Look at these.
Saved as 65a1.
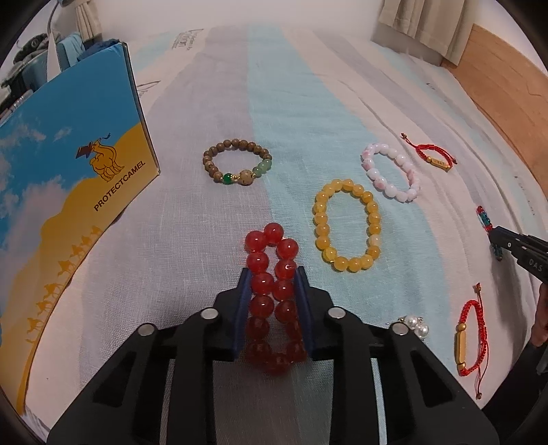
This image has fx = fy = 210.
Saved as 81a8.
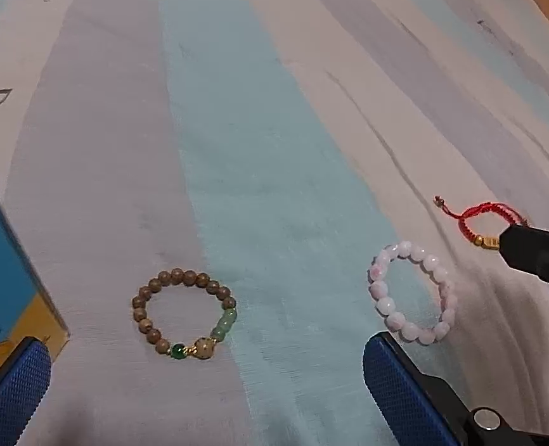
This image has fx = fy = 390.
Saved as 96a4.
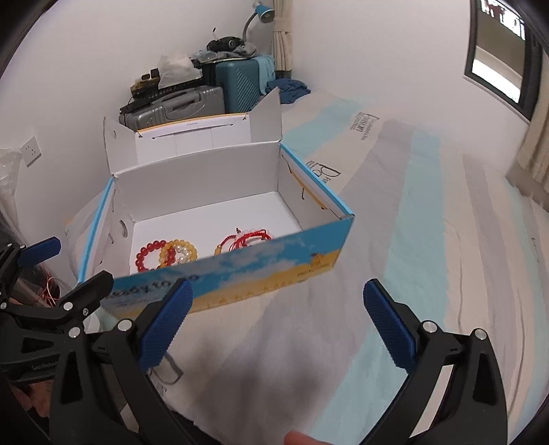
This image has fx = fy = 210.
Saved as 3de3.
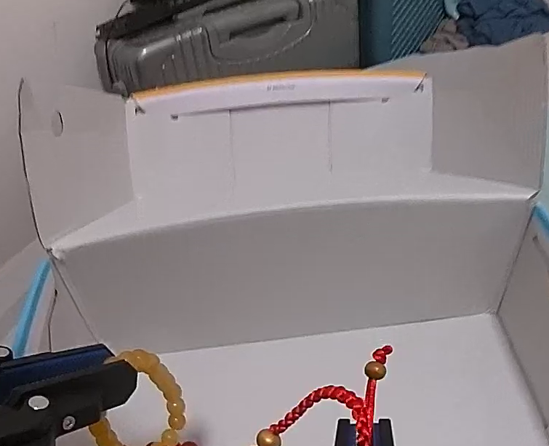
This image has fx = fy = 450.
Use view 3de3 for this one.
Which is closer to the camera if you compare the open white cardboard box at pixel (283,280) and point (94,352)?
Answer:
Point (94,352), by the look of it.
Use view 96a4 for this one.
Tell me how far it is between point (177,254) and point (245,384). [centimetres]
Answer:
Around 23.1 centimeters, point to point.
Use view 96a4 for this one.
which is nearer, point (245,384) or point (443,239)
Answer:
Point (245,384) sits closer.
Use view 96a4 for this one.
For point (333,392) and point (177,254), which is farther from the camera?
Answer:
The farther one is point (177,254).
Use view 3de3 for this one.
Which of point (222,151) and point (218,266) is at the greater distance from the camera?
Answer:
Point (222,151) is more distant.
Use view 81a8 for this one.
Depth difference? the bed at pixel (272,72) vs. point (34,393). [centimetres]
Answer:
I'd say 34.7 centimeters.
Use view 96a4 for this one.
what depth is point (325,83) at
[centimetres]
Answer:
The camera is 100.4 centimeters from point (325,83).
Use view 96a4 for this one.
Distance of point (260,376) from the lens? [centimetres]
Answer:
21.0 centimeters or so.
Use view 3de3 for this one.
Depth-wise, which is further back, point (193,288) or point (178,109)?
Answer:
Point (178,109) is further.
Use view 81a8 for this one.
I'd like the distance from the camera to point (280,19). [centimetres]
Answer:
54.3 centimeters or so.
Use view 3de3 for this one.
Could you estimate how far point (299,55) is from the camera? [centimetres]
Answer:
Its depth is about 76.7 centimeters.
